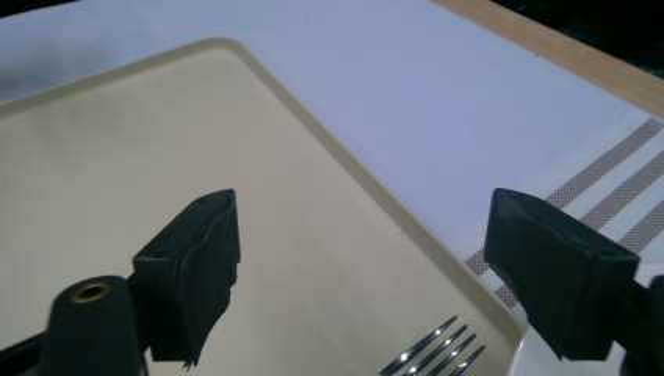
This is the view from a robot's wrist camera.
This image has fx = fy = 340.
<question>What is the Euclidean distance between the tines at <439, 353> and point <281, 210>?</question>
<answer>Going straight from the tines at <439, 353> to point <281, 210> covers 4.9 in.</answer>
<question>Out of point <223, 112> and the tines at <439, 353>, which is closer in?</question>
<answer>For point <223, 112> versus the tines at <439, 353>, closer to the camera is the tines at <439, 353>.</answer>
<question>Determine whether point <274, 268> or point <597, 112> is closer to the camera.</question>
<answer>From the camera's viewpoint, the closer of point <274, 268> and point <597, 112> is point <274, 268>.</answer>
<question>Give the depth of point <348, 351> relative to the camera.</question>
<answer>From where the picture was taken, point <348, 351> is about 6.8 in away.</answer>
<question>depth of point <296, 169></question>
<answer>The z-distance from the camera to point <296, 169> is 9.7 in.</answer>
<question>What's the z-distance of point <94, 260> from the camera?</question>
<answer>The camera is separated from point <94, 260> by 8.0 in.</answer>
